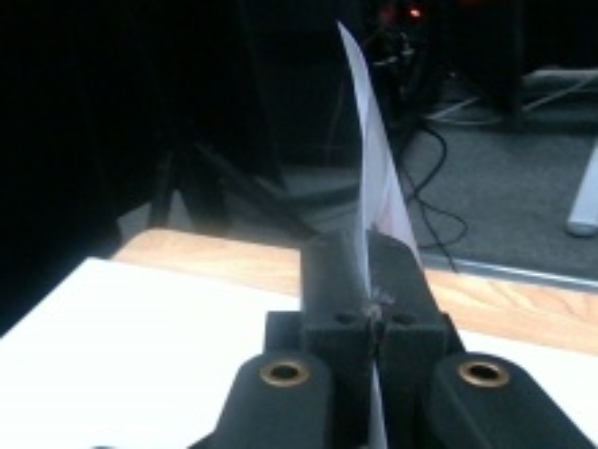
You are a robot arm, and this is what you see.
Input: Can you see whether the spot at (x=572, y=212) or the spot at (x=193, y=296) is farther from the camera? Return JSON.
Output: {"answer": "spot at (x=572, y=212)"}
Input: Which one's nearer, the spot at (x=190, y=201) or the spot at (x=529, y=22)? Return JSON.
Output: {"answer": "spot at (x=190, y=201)"}
Input: Does the spot at (x=166, y=404) sit beyond the 0.79 metres mark from the camera? Return JSON.
Output: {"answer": false}
Input: Find the distance between the spot at (x=518, y=261) and the camera. (in metres) Return JSON.
Output: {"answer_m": 1.39}
Input: distance from camera to the spot at (x=242, y=39)? (in metres) Return JSON.
Output: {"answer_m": 1.58}
Input: how far is the spot at (x=166, y=404) from the spot at (x=242, y=39) in real life
(in metres) Return JSON.
Output: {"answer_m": 1.33}
